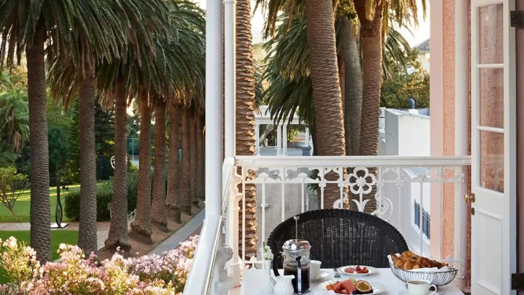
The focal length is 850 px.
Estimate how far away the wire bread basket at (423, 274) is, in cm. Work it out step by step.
Opposite edges: (389, 263), (457, 273)
Real size: about 31.6 cm
Size in the image = sqrt((457 - 389)^2 + (273 - 263)^2) = 69 px
Distance from the camera = focal length * real size / size in the image = 850 * 31.6 / 69 = 389.3 cm
